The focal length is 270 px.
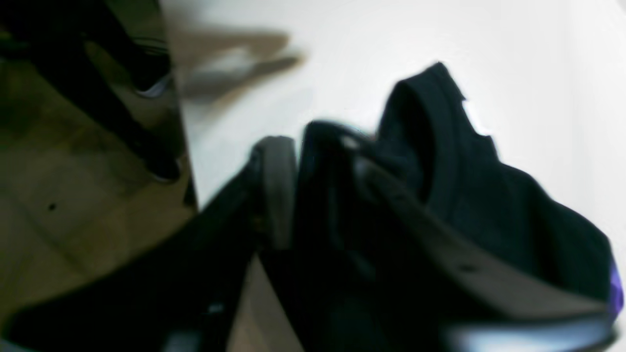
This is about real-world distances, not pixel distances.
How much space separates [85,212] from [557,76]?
1.275 meters

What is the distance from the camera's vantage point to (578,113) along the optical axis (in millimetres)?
274

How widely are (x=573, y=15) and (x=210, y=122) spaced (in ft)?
1.477

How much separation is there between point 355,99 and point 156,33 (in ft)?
4.157

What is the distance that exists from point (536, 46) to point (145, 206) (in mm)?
1102

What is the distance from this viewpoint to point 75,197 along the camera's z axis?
951 millimetres

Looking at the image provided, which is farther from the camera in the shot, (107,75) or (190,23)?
(107,75)

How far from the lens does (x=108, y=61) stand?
1116 mm

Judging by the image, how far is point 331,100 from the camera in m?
0.271

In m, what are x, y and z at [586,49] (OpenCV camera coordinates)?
(0.313, -0.146, 0.302)

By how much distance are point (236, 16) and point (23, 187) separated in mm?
1187

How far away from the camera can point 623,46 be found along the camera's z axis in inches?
12.04

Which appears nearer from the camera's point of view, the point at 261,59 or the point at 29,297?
the point at 261,59

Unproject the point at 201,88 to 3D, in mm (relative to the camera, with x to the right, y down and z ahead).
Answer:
(-114, -90, 273)

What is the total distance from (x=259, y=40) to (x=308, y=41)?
52mm

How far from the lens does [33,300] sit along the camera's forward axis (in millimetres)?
850

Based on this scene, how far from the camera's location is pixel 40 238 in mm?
906

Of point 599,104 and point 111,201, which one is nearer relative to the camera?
point 599,104

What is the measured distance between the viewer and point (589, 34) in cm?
31.0

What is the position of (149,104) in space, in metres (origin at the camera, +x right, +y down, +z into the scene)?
(-0.650, -0.286, 1.060)

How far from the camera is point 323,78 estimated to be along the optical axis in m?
0.278
